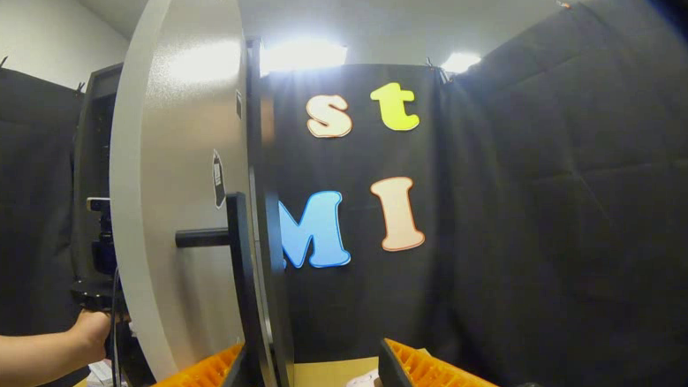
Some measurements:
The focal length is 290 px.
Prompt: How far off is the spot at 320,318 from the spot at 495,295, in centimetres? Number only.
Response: 61.3

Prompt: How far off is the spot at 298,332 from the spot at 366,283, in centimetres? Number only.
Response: 30.3

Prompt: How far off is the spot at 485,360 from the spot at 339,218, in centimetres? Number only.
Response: 82.2

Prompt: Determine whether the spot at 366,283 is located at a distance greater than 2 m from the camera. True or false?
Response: False.

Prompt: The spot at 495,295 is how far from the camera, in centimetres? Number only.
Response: 80.5

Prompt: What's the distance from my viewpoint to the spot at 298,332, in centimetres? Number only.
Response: 82.4

